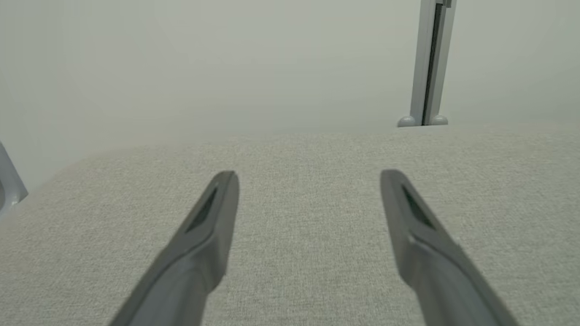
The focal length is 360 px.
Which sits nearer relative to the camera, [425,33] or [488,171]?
[488,171]

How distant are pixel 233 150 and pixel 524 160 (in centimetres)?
33.4

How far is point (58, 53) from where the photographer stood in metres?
0.763

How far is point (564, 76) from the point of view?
28.40 inches

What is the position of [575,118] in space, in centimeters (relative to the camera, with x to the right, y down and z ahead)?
(66.1, -10.3, 75.9)

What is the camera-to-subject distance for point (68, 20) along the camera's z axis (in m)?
0.728

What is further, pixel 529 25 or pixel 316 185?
pixel 529 25

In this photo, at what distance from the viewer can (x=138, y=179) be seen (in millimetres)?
411

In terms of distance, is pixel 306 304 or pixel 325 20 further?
pixel 325 20

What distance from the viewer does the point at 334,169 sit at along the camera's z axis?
0.381 meters

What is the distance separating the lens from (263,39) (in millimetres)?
730

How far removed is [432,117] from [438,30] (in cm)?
19.6

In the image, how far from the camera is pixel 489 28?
0.688 meters

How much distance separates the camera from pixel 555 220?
27.6 cm

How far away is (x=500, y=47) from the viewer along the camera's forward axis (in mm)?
704

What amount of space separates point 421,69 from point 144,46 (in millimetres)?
585

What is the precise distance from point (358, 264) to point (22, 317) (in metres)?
0.239

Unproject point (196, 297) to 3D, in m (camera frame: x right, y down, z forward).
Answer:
(-0.019, 0.028, 0.075)

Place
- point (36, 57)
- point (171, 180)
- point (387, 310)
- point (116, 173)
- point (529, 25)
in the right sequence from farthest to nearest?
point (36, 57) > point (529, 25) > point (116, 173) > point (171, 180) > point (387, 310)

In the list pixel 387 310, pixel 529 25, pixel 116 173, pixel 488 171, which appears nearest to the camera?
pixel 387 310

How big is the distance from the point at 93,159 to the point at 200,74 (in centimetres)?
34.7

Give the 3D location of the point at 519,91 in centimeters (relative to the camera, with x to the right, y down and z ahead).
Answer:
(51.4, -16.0, 74.8)

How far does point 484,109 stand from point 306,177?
1.990ft
